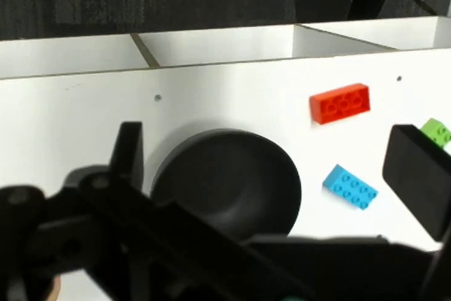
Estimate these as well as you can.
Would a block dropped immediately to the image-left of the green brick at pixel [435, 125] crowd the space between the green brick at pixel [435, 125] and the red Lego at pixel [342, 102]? yes
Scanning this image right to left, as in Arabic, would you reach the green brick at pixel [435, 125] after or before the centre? before
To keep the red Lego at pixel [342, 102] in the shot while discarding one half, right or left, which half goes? left
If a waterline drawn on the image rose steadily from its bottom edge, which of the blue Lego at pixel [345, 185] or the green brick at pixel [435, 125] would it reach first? the blue Lego
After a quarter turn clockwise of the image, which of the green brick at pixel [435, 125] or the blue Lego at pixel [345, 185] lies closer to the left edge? the blue Lego
